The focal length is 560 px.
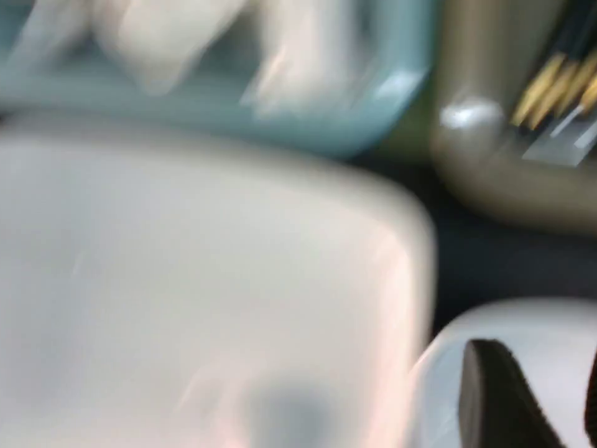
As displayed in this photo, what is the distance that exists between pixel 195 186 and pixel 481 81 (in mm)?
147

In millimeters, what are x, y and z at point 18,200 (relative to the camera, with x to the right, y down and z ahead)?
(-147, -12, 311)

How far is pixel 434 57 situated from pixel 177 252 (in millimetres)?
161

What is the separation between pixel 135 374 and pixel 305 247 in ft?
0.388

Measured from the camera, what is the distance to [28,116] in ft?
0.998

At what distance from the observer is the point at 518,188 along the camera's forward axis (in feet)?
0.842

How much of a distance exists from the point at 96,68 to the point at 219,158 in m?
0.077

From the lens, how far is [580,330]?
24.5 cm

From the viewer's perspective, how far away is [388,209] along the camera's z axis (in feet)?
0.863

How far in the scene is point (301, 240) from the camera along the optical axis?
0.280 metres

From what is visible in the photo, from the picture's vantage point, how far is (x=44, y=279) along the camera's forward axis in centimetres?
31.6

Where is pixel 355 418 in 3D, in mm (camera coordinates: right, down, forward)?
(29, 99, 283)

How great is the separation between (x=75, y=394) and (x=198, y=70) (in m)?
0.187

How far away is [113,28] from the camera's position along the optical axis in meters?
0.290

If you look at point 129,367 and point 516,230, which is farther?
point 129,367

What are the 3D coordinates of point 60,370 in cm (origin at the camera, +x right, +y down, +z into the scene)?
(-13.0, 8.0, 32.0)

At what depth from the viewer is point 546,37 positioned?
25.4 centimetres

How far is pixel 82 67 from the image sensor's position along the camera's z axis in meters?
0.294

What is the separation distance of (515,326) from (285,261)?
114 mm
